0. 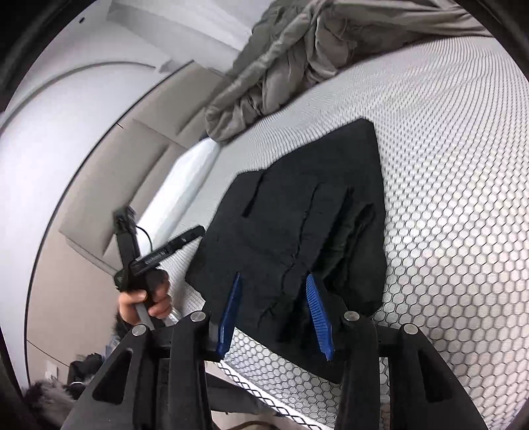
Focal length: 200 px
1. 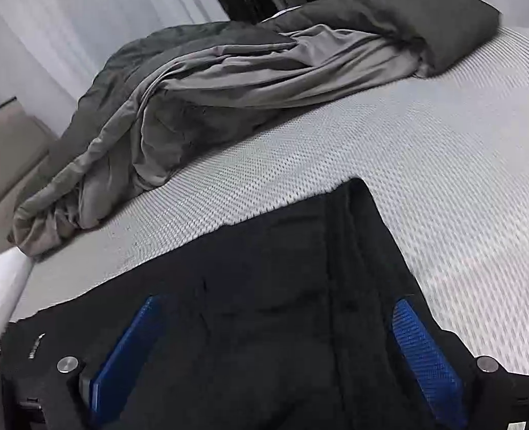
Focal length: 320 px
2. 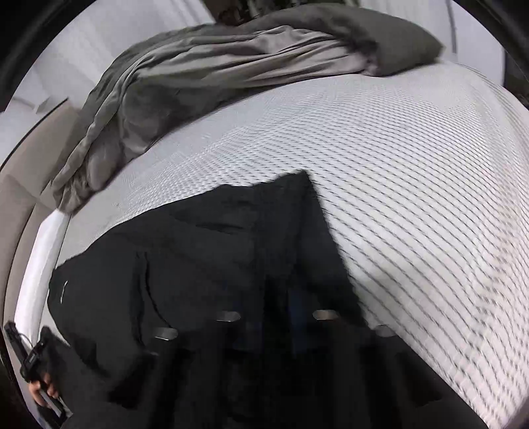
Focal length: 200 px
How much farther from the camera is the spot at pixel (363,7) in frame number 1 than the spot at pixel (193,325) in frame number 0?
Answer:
48.6 centimeters.
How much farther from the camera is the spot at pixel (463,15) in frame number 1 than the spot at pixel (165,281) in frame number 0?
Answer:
15.7 centimeters.
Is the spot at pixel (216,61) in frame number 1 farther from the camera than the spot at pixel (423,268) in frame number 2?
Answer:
Yes.
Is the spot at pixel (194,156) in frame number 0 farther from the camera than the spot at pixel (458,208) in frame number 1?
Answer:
Yes.
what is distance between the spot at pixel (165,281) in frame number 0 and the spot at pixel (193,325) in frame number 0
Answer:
28.1 centimeters.
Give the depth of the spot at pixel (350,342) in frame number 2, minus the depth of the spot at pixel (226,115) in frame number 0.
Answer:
-71.4 centimeters.
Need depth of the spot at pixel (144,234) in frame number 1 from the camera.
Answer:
60.4 centimeters.
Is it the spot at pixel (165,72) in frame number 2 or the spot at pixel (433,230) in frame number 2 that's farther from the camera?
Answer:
The spot at pixel (165,72) in frame number 2.
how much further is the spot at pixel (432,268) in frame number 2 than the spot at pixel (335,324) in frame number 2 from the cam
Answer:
3.9 centimeters.
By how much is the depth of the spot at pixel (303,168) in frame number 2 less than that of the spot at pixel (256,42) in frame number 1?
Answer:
36.8 centimeters.
